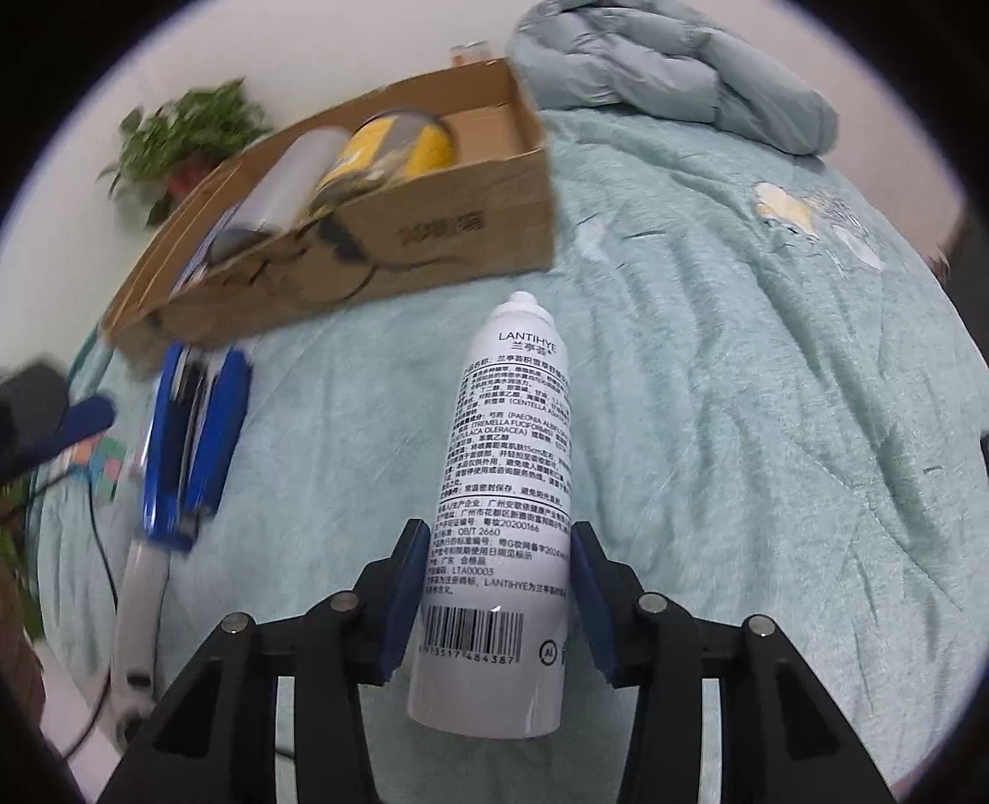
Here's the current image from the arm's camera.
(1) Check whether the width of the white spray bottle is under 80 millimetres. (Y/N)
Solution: Y.
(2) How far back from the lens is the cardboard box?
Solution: 180 millimetres.
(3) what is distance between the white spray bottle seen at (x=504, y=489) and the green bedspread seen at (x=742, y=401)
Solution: 119 millimetres.
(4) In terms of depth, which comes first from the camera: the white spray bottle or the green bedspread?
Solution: The white spray bottle.
